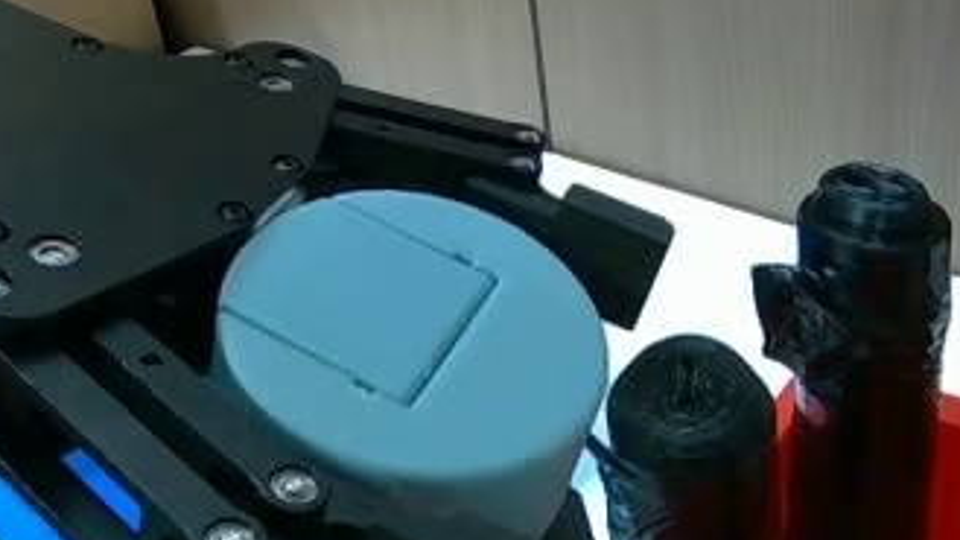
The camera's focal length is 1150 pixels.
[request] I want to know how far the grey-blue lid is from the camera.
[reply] 0.141 metres
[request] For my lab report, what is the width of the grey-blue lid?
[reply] 0.048 metres
